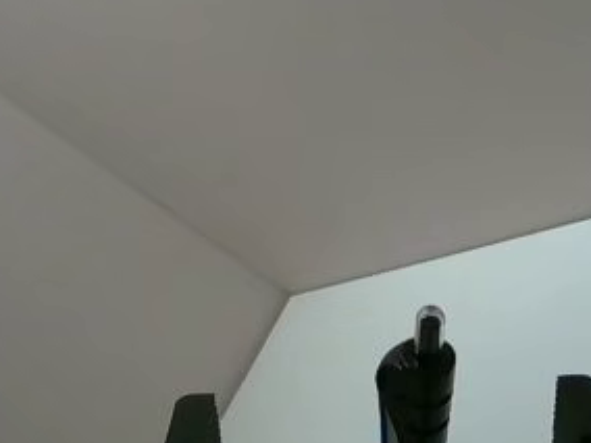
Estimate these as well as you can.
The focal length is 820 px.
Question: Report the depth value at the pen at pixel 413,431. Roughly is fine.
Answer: Roughly 181 millimetres

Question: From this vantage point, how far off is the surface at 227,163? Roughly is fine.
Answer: Roughly 785 millimetres

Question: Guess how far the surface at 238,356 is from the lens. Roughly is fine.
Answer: Roughly 916 millimetres

